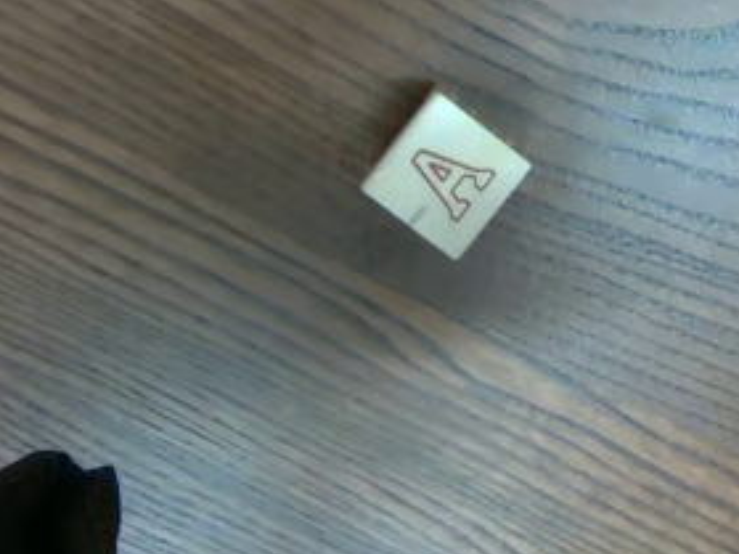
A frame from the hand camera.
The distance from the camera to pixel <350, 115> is 234 millimetres.
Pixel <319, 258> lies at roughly 245 millimetres from the camera.
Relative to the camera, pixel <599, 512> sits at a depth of 258 millimetres.
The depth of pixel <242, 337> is 253 millimetres.
